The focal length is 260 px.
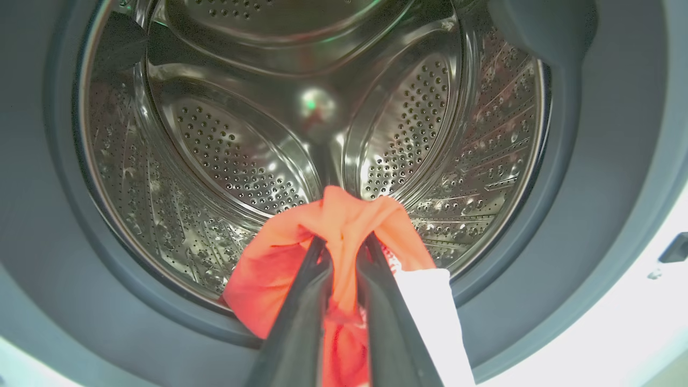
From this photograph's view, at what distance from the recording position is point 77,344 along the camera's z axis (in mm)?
156

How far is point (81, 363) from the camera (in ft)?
0.533

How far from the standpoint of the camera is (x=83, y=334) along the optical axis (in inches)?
6.16

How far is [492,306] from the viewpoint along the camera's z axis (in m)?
0.227
